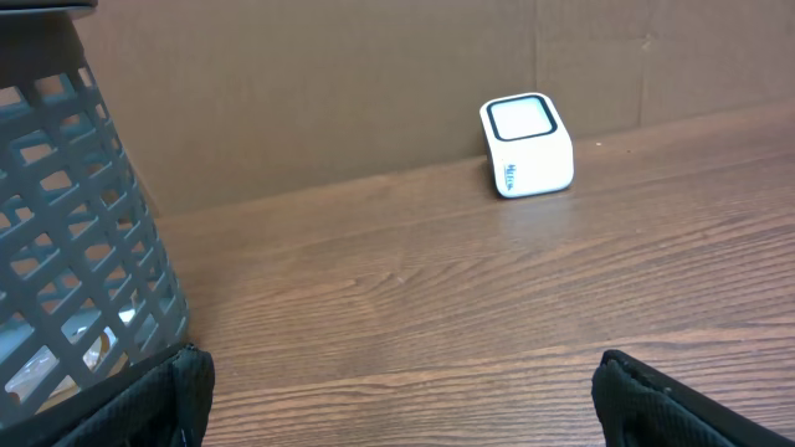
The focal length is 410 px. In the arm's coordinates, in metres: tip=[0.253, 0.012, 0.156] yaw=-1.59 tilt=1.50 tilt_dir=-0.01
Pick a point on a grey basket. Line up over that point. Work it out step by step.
Grey basket: at (92, 299)
Spot straight below the gripper: below the image
Error right in the image ~ -0.194 m
Error up in the image ~ 0.118 m
Image right, in the arm's axes = (cos(yaw), sin(yaw)) = (cos(-1.59), sin(-1.59)) = (-0.019, -1.000)
Image up, in the arm's axes = (-sin(yaw), cos(yaw)) = (1.000, -0.019)
Move = error right * image right + error up * image up = -0.194 * (-0.019, -1.000) + 0.118 * (1.000, -0.019) = (0.122, 0.192) m
New position = tip + move = (0.253, 0.012) + (0.122, 0.192) = (0.375, 0.204) m
Distance to move = sqrt(0.122**2 + 0.192**2) = 0.227 m
Lined up already (within 0.02 m)? 0.227 >= 0.02, so no
